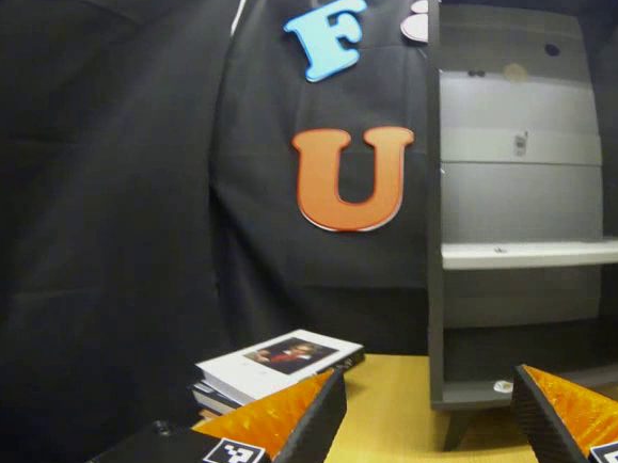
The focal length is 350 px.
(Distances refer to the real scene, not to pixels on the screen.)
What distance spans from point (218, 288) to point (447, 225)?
2.160ft

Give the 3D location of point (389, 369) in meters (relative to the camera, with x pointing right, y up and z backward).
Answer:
(0.156, -0.352, -0.695)

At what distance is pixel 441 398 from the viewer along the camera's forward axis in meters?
0.355

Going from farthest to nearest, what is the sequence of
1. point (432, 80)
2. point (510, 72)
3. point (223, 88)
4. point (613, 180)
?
point (223, 88)
point (510, 72)
point (613, 180)
point (432, 80)

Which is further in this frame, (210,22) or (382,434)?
(210,22)

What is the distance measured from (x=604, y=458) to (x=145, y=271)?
88.5cm

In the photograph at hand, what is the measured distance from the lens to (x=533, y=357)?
39.9 centimetres

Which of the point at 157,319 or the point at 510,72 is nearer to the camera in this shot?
the point at 510,72

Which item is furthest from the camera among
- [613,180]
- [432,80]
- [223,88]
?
[223,88]

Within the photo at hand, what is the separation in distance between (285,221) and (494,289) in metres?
0.545

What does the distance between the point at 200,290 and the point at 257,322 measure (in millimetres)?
187

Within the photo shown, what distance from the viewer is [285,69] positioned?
928mm

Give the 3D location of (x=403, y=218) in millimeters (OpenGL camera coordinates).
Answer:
(225, 36, -790)

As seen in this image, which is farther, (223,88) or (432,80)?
(223,88)

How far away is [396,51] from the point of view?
32.95 inches

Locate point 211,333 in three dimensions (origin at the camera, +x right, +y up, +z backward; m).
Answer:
(-0.297, -0.315, -0.914)

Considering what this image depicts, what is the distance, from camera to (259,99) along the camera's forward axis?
0.936 metres

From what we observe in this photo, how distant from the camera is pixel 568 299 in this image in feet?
1.649

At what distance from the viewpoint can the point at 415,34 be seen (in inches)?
32.31

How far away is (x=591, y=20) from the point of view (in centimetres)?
40.7

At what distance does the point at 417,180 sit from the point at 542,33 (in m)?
0.516

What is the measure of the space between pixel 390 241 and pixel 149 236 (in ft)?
1.977

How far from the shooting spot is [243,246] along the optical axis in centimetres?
94.0
